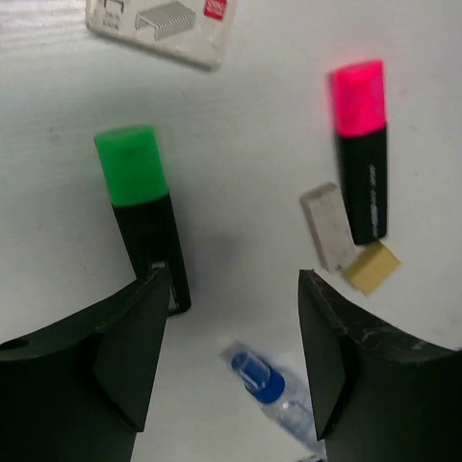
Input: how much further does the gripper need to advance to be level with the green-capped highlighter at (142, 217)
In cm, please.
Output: 3.9
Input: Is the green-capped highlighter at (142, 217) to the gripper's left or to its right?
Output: left
